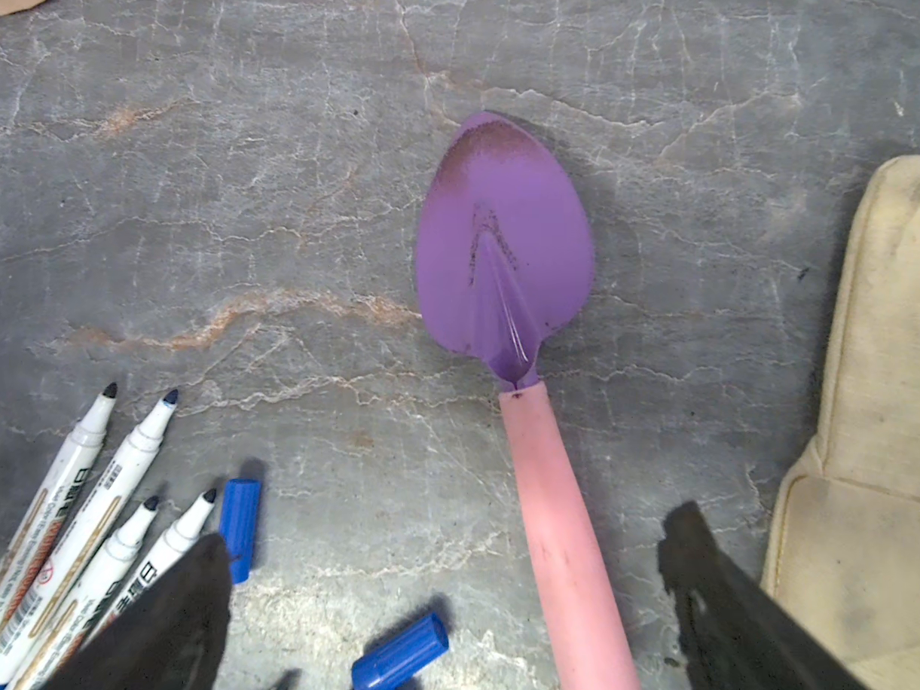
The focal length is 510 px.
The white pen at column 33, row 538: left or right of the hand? left
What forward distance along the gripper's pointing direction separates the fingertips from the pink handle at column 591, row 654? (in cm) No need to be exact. 3 cm
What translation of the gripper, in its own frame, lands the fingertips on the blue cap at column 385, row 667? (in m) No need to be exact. left 0.02 m, then down 0.11 m, then forward 0.04 m
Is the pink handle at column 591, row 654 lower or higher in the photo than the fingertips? lower
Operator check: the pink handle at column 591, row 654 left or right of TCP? right
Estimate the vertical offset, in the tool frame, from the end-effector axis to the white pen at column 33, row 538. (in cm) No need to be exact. down 10 cm
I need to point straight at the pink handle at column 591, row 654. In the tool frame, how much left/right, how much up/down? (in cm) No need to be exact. right 4 cm, then down 8 cm
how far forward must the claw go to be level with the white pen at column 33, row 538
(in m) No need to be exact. 0.08 m
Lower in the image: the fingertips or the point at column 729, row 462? the fingertips
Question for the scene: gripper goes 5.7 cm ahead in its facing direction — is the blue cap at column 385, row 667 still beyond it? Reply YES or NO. NO
